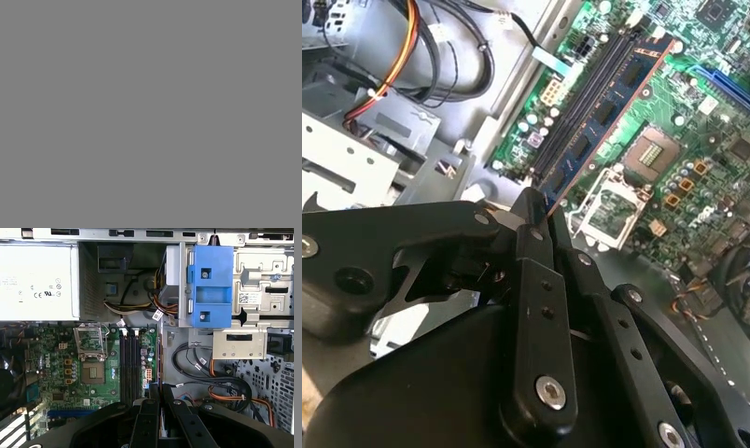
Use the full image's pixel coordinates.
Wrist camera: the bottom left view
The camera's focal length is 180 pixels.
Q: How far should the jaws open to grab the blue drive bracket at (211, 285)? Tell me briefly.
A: The blue drive bracket at (211, 285): about 0.045 metres.
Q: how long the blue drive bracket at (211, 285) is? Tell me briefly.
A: Somewhere around 0.082 metres.
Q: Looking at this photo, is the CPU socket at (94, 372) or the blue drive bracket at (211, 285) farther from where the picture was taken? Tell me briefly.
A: Farther: the CPU socket
